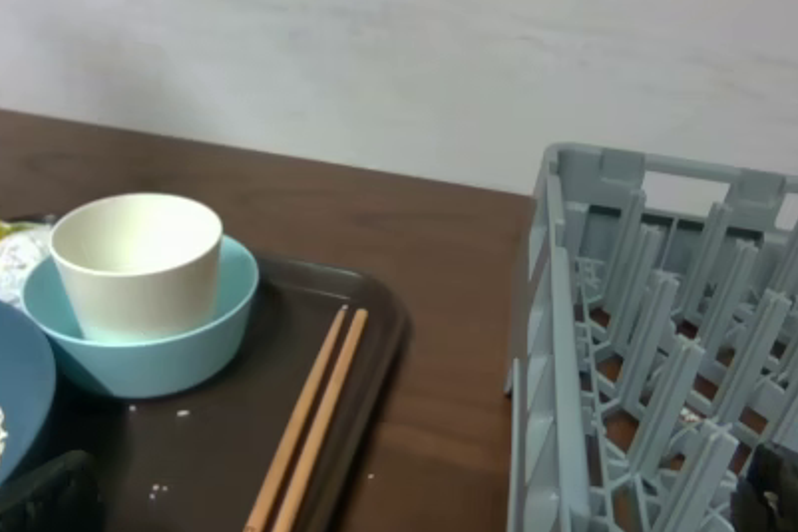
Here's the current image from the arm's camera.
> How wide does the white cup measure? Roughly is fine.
7 centimeters.
